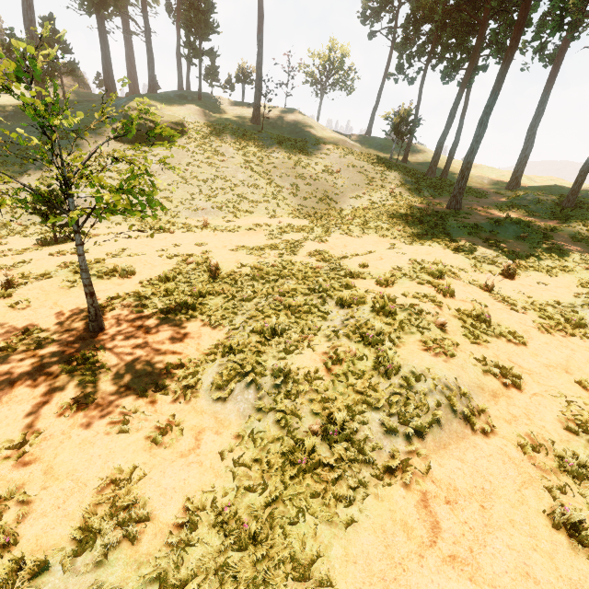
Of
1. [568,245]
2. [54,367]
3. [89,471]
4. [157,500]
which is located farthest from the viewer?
[568,245]

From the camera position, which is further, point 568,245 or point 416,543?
point 568,245

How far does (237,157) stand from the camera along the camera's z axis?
91.9ft

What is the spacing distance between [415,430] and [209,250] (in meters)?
13.3

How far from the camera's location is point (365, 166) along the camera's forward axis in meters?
29.8

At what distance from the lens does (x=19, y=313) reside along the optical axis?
33.6ft

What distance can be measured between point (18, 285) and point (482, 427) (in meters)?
16.1

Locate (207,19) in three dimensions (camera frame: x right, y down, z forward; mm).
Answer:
(-10677, -33727, 36156)

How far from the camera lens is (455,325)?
29.4ft

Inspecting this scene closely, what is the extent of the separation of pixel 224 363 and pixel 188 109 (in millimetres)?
37802

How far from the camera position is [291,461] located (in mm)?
5422

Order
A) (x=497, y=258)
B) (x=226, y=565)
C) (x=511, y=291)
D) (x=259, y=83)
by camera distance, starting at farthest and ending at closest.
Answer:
(x=259, y=83) > (x=497, y=258) > (x=511, y=291) > (x=226, y=565)

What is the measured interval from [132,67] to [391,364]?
7163 cm

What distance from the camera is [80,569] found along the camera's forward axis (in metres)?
3.96

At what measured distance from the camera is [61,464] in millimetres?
5461

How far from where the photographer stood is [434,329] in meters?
8.26

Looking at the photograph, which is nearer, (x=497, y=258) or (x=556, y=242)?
(x=497, y=258)

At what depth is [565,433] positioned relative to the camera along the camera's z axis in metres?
6.03

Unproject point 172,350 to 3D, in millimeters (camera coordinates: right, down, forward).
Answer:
(-3701, 1690, 8938)

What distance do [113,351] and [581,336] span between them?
14466 millimetres

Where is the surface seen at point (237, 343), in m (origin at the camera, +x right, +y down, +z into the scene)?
(-1.65, 1.44, 8.60)

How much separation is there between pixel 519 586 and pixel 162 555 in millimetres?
4755

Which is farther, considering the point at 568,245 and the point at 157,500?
the point at 568,245
